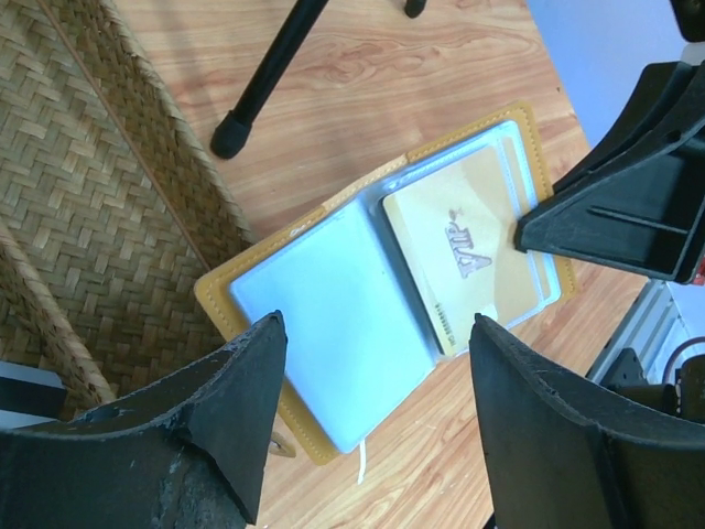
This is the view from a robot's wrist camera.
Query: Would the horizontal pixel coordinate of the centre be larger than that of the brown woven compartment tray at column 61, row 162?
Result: yes
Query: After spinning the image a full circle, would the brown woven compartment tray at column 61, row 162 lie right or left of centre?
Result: left
